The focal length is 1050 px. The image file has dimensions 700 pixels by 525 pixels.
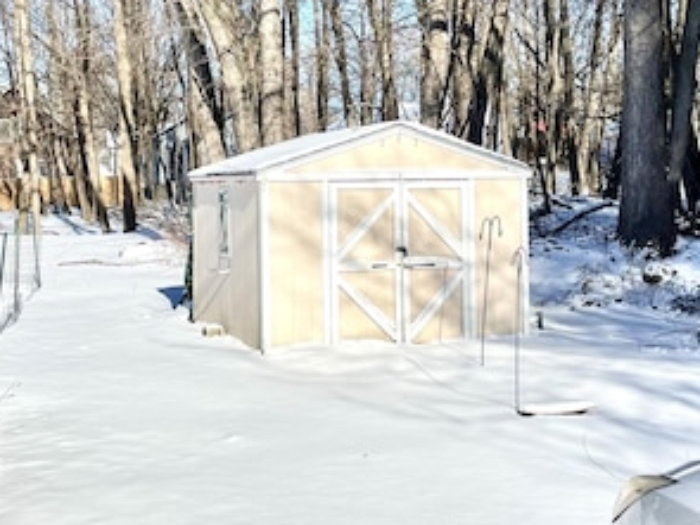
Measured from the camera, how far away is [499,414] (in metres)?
8.70

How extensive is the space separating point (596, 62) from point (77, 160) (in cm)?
1884

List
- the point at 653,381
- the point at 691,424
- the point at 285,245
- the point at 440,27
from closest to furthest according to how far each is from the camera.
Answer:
the point at 691,424 < the point at 653,381 < the point at 285,245 < the point at 440,27

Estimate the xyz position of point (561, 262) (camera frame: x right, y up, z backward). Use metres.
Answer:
(3.36, 0.01, -16.80)

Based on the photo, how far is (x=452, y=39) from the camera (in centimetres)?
2147

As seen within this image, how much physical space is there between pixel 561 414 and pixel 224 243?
6.07 meters

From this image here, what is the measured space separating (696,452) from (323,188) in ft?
18.7

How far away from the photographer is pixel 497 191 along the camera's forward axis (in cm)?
1266

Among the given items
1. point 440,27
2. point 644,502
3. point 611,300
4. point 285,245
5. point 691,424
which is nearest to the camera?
point 644,502

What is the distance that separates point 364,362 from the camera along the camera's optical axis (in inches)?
448

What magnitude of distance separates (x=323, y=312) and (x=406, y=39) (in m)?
21.5

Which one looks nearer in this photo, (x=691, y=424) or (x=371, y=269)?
(x=691, y=424)

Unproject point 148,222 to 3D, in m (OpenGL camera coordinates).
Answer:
(-6.94, 1.40, -36.23)

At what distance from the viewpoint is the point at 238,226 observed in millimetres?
12761

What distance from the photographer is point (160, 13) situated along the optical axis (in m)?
38.0

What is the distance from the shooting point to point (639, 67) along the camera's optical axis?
16.2 metres

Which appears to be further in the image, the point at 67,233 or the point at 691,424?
the point at 67,233

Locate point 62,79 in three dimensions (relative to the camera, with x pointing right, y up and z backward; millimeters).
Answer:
(-10964, 6988, -40016)

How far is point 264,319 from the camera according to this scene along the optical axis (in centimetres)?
1186

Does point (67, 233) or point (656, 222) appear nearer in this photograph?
point (656, 222)

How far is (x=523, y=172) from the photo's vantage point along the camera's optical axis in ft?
41.4

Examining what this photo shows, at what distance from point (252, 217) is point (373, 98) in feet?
77.2

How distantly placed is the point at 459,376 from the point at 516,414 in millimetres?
1887
